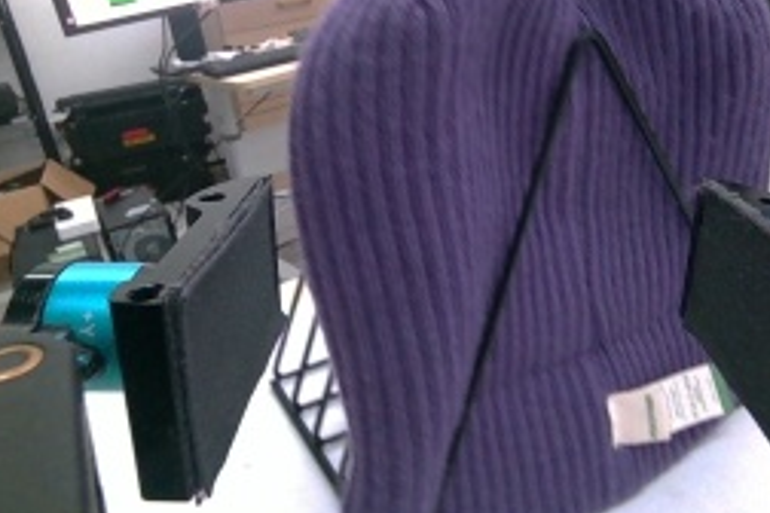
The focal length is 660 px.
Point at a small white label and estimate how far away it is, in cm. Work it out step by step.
Pixel: (676, 401)
Edge pixels: (660, 379), (676, 431)
Apparent span = √((676 − 660)² + (431 − 379)²) = 54 px
Physical span ≈ 2.1 cm
Depth = focal length × physical span / apparent span = 660 × 2.1 / 54 = 25.7 cm
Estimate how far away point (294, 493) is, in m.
0.280
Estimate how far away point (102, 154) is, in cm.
259.1
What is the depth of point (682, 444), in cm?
26.5
